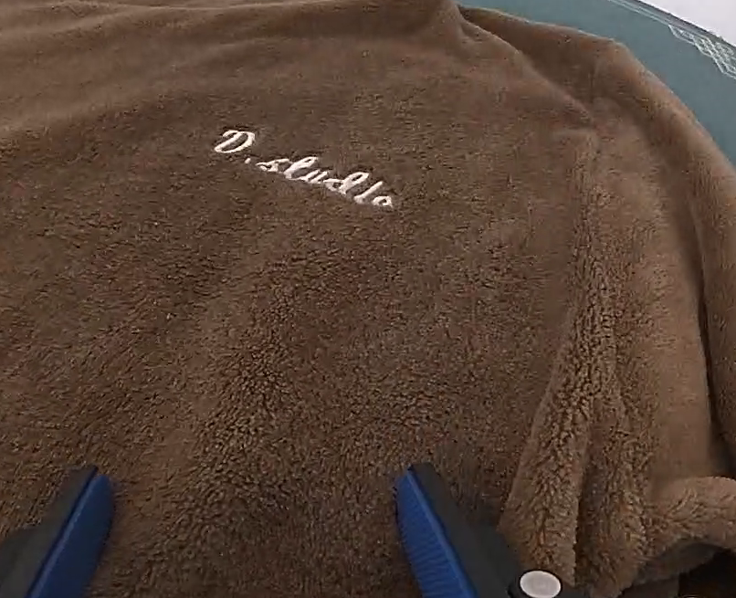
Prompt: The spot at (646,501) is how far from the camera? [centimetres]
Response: The spot at (646,501) sits about 11.8 cm away.

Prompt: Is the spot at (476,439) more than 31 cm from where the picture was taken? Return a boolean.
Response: false

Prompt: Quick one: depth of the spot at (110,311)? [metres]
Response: 0.140 m.

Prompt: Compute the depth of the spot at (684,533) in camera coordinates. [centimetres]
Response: About 10.7 cm from the camera.

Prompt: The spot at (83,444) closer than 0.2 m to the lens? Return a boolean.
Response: true

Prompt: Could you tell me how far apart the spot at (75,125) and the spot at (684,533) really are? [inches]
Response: roughly 8.8 in

